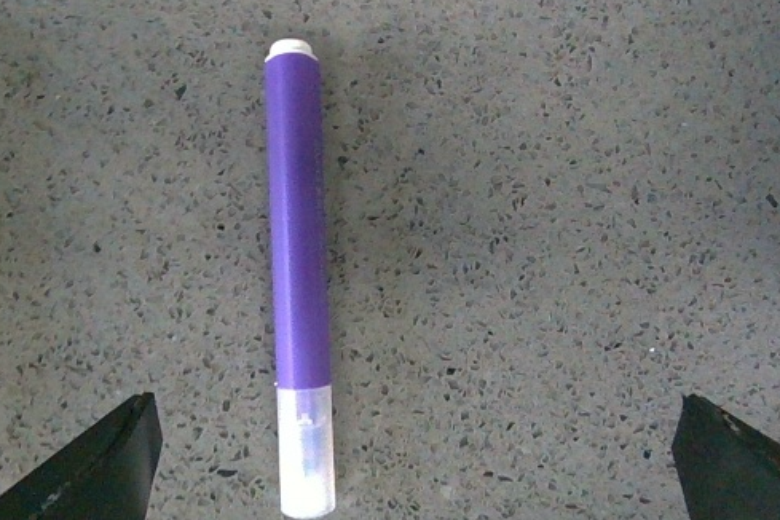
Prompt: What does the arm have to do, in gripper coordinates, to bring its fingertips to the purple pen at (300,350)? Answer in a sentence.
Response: Go 0.9 inches to the left, 1.2 inches down and 2.5 inches forward.

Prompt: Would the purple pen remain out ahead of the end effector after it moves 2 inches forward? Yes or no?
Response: yes

